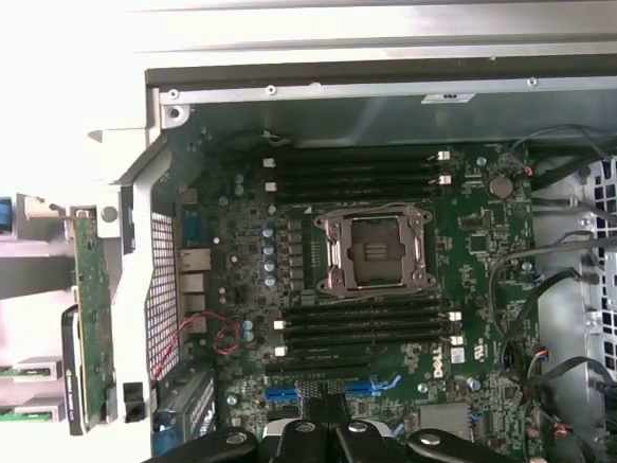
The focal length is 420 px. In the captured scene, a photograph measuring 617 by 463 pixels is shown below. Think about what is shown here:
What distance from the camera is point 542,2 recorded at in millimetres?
221

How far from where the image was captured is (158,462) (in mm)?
86

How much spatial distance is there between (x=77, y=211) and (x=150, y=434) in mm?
171

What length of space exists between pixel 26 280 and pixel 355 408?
284 mm

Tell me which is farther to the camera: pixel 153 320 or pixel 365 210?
pixel 365 210

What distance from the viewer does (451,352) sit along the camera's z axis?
1.186 feet

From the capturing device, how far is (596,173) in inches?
14.97

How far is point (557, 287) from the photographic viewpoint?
383 mm

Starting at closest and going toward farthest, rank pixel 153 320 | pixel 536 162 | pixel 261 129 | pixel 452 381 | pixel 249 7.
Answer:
pixel 249 7, pixel 153 320, pixel 261 129, pixel 452 381, pixel 536 162

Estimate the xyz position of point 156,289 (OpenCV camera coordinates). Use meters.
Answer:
(-0.099, 0.038, 0.268)

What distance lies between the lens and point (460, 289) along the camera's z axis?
365 millimetres

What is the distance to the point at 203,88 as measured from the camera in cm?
21.4

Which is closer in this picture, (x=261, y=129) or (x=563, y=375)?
(x=261, y=129)

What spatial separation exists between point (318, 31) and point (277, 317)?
221mm

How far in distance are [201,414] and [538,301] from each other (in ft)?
1.012

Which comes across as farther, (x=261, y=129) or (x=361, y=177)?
(x=361, y=177)

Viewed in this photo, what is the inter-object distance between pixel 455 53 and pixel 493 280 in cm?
21.5

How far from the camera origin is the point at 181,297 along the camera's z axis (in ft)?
1.073

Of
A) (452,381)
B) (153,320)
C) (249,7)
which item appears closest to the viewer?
(249,7)

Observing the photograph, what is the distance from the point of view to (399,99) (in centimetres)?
25.4

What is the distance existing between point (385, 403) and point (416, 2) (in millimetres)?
302

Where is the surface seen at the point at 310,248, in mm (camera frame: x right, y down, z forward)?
(2, 15, 361)

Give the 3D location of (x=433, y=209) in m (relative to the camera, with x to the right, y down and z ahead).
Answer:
(0.109, -0.019, 0.367)
